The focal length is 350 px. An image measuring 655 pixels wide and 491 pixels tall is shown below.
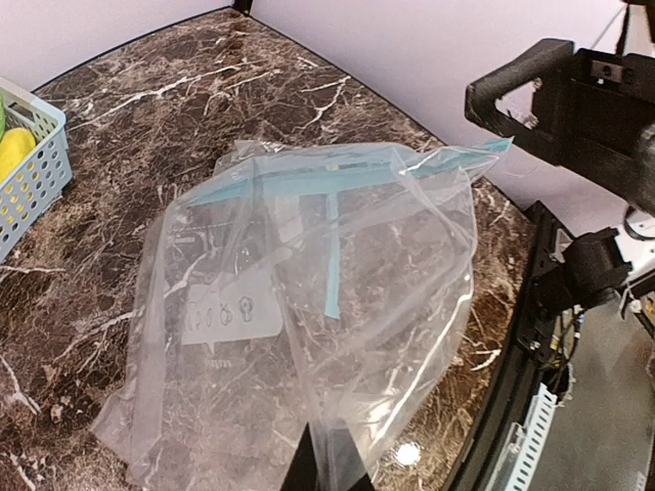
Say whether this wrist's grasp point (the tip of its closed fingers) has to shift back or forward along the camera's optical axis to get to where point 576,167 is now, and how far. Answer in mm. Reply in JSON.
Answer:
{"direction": "forward", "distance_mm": 54}

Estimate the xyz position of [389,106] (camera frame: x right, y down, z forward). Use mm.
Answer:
(117, -232, 541)

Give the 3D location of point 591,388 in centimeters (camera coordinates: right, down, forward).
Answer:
(42.2, 21.8, 39.9)

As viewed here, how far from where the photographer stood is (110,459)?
0.216 m

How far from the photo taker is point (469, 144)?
0.584m

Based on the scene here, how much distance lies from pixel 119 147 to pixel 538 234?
2.063ft

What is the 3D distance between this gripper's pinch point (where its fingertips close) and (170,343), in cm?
12.6

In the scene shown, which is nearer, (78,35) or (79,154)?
(79,154)

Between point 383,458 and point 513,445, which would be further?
point 513,445

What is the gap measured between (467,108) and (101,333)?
0.315 m

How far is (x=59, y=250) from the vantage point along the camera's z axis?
280 millimetres

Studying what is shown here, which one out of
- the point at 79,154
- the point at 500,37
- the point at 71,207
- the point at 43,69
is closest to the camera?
the point at 71,207

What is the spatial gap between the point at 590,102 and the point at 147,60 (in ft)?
1.770

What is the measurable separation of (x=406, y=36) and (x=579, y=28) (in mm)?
292

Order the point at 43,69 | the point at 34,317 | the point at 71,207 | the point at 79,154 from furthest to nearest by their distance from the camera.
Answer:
the point at 43,69
the point at 79,154
the point at 71,207
the point at 34,317

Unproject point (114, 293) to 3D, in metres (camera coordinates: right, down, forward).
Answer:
(-0.187, 0.042, 0.283)

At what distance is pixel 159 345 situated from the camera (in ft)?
0.602

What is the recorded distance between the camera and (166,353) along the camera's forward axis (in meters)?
0.181

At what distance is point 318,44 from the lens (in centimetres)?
61.8

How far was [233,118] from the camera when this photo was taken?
0.425 m

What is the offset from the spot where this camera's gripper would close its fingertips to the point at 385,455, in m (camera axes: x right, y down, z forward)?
(0.060, 0.142, 0.195)

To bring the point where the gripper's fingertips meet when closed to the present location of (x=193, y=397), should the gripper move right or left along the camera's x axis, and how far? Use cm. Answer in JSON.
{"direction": "left", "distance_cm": 7.0}

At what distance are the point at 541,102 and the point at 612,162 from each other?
4.7 centimetres

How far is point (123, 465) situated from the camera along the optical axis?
0.218 metres

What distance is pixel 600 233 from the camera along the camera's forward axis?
335mm

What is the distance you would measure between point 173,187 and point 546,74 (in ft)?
1.135

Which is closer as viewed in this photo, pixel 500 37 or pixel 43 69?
pixel 43 69
